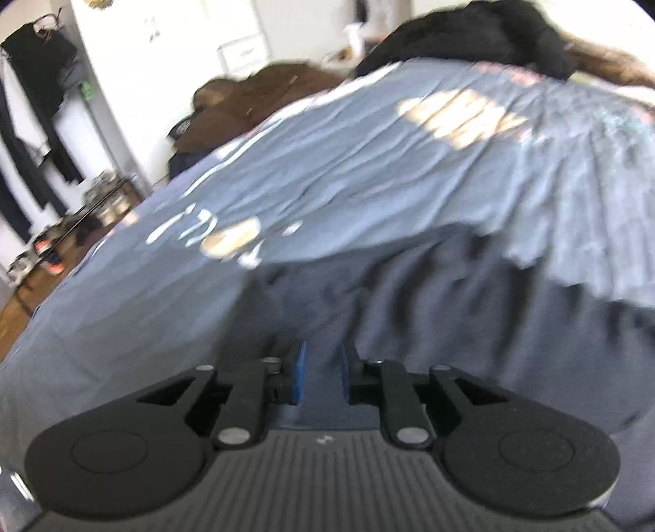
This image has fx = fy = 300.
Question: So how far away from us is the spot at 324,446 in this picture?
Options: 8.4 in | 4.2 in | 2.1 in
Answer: 2.1 in

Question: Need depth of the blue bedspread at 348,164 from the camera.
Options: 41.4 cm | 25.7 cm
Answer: 41.4 cm

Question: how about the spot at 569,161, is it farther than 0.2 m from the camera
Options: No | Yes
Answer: Yes

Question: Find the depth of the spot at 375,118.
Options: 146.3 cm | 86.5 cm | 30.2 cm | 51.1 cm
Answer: 51.1 cm

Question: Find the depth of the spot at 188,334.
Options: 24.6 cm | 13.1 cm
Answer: 24.6 cm

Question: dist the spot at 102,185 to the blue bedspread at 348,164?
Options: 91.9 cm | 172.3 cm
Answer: 172.3 cm

